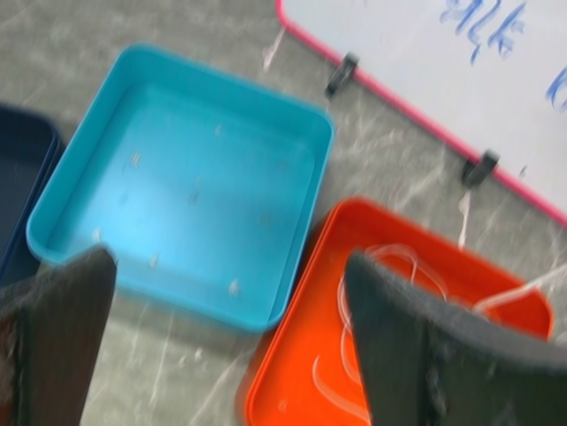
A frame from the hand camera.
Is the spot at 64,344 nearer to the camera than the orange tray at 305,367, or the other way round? The spot at 64,344.
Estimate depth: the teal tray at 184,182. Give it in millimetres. ~371mm.
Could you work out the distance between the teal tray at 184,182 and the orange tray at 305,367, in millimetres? ~179mm.
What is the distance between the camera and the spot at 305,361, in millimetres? ~346mm.
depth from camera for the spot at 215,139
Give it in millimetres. ~390mm.
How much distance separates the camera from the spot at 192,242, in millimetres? ~356mm.
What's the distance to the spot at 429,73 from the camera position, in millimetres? ~397mm.
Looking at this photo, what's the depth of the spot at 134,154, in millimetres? ~369mm.
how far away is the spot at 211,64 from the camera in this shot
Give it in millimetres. ~417mm.
